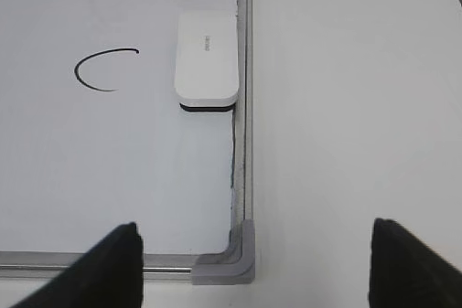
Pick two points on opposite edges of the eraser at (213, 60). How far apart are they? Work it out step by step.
True size ≈ 6.3 cm
Edge pixels: (176, 60), (239, 60)
Size in pixels = 239 − 176 = 63 px
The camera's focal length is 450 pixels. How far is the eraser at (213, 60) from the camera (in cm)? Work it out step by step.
Depth = focal length × true size / size in pixels = 450 × 6.3 / 63 = 45.0 cm
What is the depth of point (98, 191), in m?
0.376
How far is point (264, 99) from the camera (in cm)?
45.6
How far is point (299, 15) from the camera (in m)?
0.539
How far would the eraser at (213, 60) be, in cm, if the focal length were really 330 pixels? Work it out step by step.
Depth = focal length × true size / size in pixels = 330 × 6.3 / 63 = 33.0 cm
